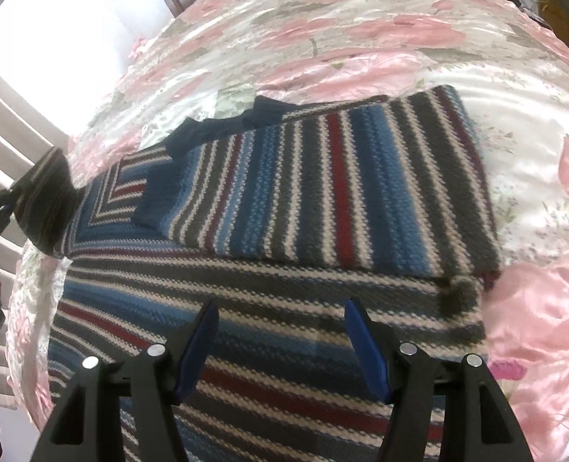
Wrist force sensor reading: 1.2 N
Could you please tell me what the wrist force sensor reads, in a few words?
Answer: It reads 1.2 N.
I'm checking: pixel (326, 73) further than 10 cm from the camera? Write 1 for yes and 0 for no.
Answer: 1
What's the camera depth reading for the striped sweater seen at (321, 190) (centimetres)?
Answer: Roughly 18.6 cm
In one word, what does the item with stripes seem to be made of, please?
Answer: Fabric
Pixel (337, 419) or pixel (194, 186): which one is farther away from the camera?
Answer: Pixel (194, 186)
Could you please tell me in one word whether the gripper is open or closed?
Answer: Open
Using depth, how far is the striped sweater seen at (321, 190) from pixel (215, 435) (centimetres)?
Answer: Roughly 20.3 cm
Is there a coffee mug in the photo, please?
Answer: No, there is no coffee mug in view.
